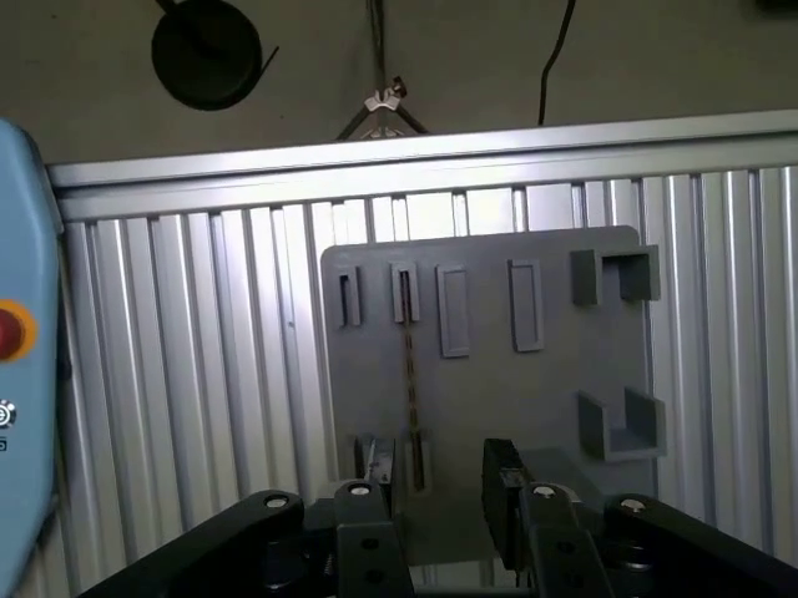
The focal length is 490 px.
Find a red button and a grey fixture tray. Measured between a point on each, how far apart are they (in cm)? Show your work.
Red button: pixel (13, 330), depth ~ 27.7 cm
Grey fixture tray: pixel (528, 323), depth ~ 31.2 cm
Difference across the image ~ 30.1 cm
Depth difference = 31.2 - 27.7 = 3.5 cm
Distance = sqrt(difference across the image**2 + depth difference**2) = sqrt(30.1**2 + 3.5**2) = 30.3 cm
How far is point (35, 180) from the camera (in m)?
0.285
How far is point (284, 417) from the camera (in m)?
0.326
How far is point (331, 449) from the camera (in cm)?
32.9
